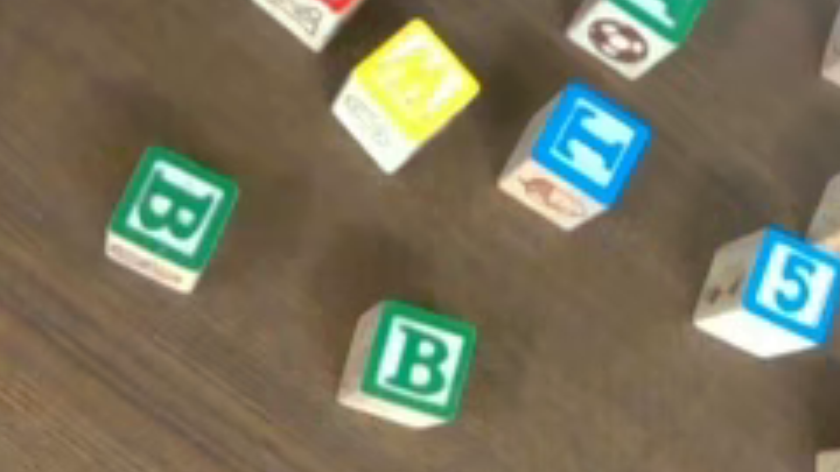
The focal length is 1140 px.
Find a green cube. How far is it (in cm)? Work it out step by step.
Pixel: (176, 208)
Opposite edges: (144, 272), (197, 165)
Span in pixels = √((197 - 144)² + (272 - 165)²) = 119 px
True span ≈ 3.5 cm
Distance = focal length × true span / span in pixels = 1140 × 3.5 / 119 = 33.5 cm
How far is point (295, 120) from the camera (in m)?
0.374
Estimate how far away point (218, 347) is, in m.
0.362
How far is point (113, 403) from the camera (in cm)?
35.5
